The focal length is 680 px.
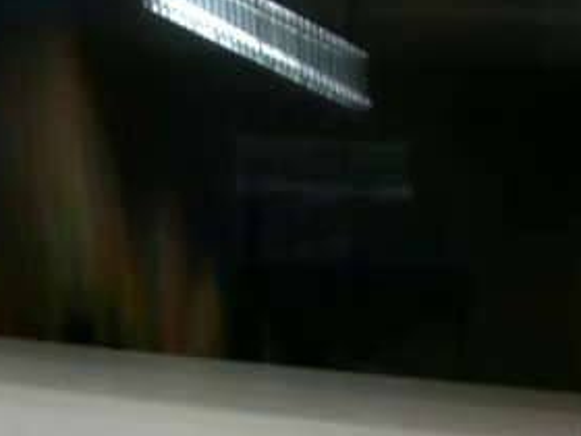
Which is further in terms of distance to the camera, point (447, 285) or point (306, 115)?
point (306, 115)

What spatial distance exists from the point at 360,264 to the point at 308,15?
42.4 centimetres

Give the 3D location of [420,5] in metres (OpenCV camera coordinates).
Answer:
(0.204, -0.338, 1.088)

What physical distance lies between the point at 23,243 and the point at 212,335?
1.233ft

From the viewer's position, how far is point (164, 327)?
1130mm

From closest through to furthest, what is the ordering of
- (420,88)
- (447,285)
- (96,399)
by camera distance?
(96,399) → (447,285) → (420,88)

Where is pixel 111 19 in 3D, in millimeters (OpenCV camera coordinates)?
(-329, -362, 1204)

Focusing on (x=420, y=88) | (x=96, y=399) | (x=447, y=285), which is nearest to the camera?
(x=96, y=399)

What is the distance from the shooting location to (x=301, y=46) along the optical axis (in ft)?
3.758

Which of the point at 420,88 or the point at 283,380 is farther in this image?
the point at 420,88

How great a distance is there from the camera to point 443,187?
3.767ft

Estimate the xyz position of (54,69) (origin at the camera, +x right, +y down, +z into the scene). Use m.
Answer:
(-0.441, -0.278, 1.223)

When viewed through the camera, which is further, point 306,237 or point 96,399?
point 306,237

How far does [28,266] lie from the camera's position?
1.152 metres

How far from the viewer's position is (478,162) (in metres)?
1.151

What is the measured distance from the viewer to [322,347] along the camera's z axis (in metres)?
1.101

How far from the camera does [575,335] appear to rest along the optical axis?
1.061m

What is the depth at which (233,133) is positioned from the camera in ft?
3.932

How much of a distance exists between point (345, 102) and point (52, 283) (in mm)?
604

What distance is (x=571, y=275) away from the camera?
3.576 ft

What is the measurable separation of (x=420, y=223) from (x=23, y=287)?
68.9 cm

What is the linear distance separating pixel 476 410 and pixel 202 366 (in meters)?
0.294

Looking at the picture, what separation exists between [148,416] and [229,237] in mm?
522
